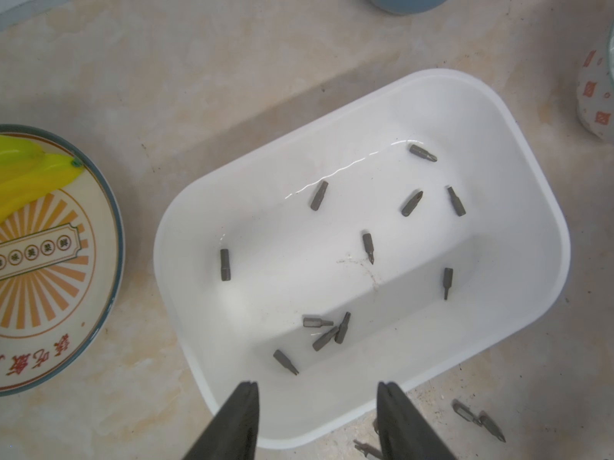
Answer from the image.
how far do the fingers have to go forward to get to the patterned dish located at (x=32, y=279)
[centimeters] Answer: Looking down the gripper's axis, the fingertips are behind the patterned dish located at (x=32, y=279) by 11.2 centimeters.
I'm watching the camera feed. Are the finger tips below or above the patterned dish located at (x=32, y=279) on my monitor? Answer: In the picture, the finger tips are below the patterned dish located at (x=32, y=279).
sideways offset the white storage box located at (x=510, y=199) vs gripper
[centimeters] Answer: For the fingers to line up with the white storage box located at (x=510, y=199), the hand should shift 13.5 centimeters to the right.
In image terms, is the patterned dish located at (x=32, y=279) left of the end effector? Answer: Yes
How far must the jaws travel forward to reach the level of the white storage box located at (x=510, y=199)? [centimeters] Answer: The forward offset of the white storage box located at (x=510, y=199) from the gripper's fingertips along the tool axis is 10.0 centimeters.
